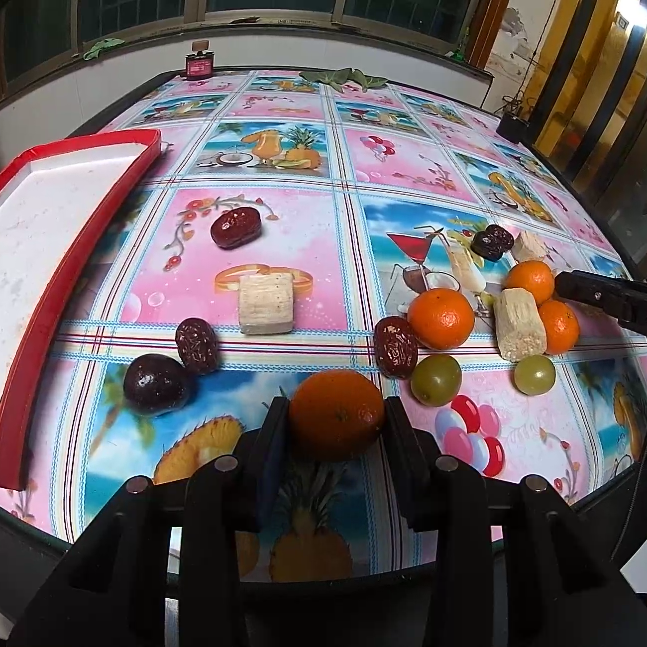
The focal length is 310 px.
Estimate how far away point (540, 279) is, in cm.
17.4
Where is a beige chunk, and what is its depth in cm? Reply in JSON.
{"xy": [520, 333], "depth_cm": 15.1}
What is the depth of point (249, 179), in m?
0.220
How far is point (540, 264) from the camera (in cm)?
18.0
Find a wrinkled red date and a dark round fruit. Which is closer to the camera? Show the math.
Wrinkled red date: pixel (393, 335), depth ~ 14.1 cm
Dark round fruit: pixel (158, 385), depth ~ 10.5 cm
Depths: 10.5 < 14.1
Answer: dark round fruit
